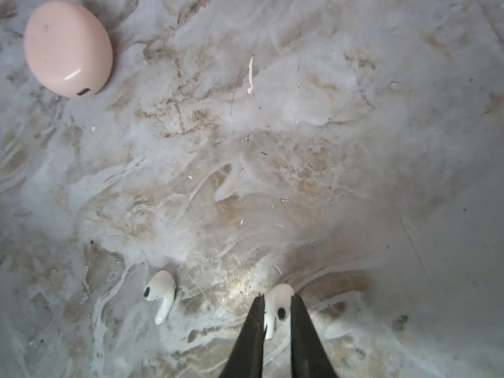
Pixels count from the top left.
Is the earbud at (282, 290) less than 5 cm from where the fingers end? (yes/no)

yes

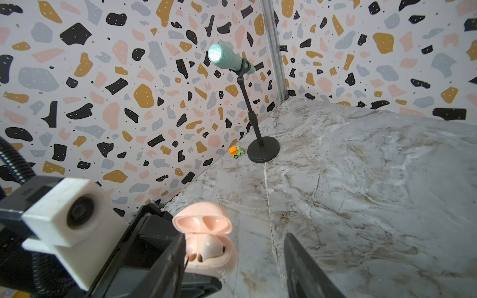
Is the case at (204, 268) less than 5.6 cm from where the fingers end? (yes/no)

yes

